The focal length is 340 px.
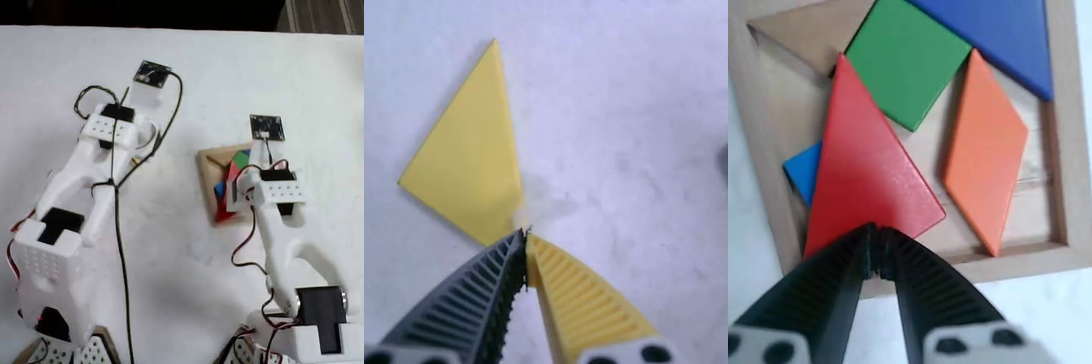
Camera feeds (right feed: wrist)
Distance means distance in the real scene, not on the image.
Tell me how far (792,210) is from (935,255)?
0.216 ft

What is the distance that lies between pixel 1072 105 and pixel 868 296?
11.0cm

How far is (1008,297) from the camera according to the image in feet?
0.48

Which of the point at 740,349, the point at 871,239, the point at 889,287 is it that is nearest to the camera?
the point at 740,349

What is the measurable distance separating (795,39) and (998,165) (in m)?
0.09

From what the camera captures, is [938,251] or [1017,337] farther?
[938,251]

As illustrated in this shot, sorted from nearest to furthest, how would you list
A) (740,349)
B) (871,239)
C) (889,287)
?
(740,349) < (871,239) < (889,287)

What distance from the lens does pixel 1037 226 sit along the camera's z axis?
142mm

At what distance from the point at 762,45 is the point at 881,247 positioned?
3.52 inches

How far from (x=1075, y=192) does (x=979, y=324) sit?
0.255 feet

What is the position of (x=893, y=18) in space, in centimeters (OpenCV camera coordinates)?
(-0.6, -5.7, 12.0)

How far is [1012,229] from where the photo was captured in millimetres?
142

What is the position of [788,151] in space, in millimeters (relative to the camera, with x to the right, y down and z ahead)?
(-50, -13, 137)

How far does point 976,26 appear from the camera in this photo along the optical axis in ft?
0.40

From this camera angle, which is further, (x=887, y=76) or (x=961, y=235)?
(x=961, y=235)

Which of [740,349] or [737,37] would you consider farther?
[737,37]

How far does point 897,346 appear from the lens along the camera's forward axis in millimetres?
152

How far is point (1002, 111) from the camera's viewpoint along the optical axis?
0.13 meters

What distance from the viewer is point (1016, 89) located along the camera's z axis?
0.13 metres

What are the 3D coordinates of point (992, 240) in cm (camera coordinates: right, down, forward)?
(3.2, 2.3, 13.4)

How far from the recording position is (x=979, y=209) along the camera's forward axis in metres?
0.13

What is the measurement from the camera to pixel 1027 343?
2.91 inches

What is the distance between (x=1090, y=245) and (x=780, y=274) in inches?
5.04
